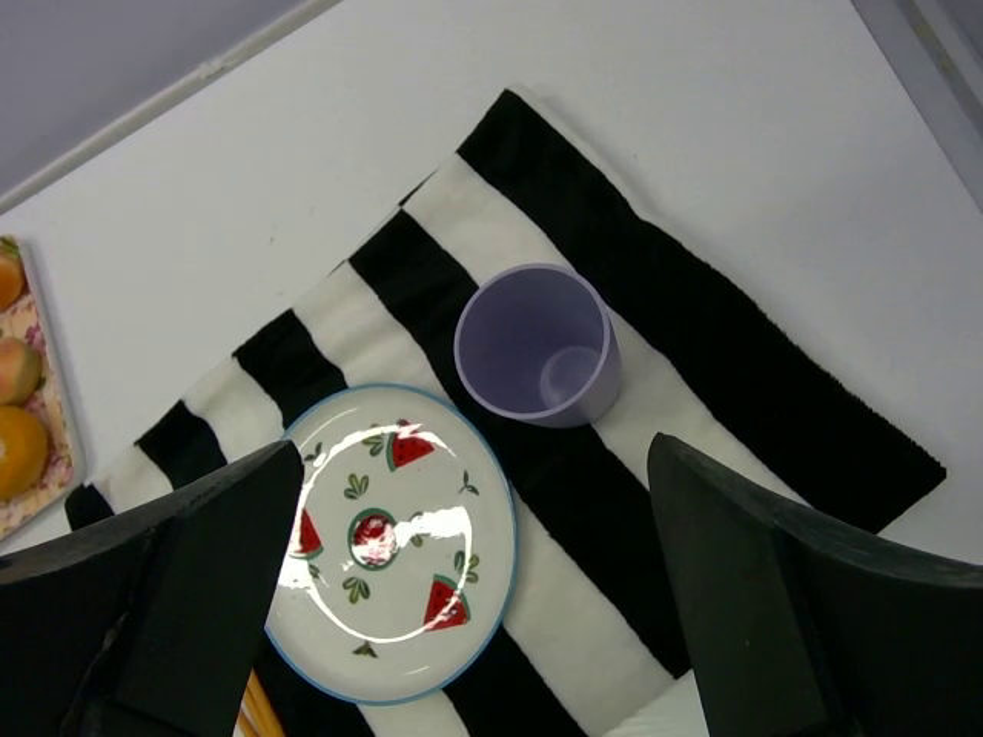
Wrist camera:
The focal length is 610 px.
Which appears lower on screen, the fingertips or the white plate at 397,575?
In the camera image, the white plate at 397,575 appears lower than the fingertips.
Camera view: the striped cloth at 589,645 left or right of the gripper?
For the striped cloth at 589,645, it's right.
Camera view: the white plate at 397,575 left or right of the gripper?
For the white plate at 397,575, it's left.
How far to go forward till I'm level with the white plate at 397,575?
0.074m in the pointing direction.
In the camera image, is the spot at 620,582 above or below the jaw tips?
In the camera image, the spot at 620,582 is below the jaw tips.
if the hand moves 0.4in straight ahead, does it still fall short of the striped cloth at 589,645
yes
